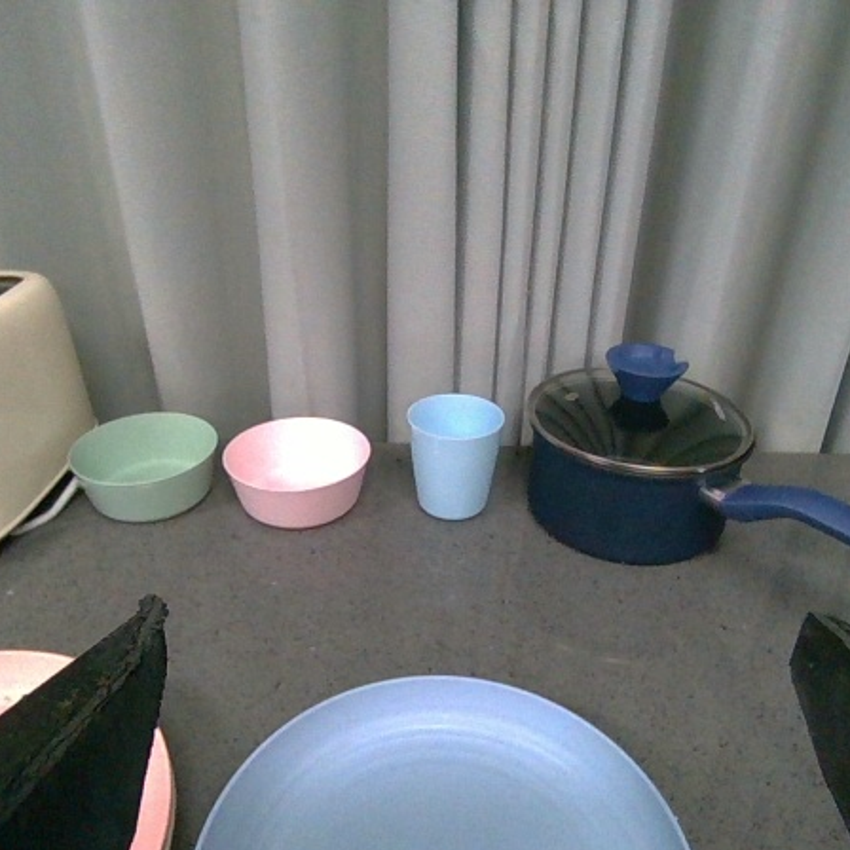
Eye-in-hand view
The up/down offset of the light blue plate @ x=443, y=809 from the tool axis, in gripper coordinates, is 10.6 in down.
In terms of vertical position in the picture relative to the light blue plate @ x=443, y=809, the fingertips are further up.
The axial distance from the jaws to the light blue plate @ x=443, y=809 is 6.5 in.
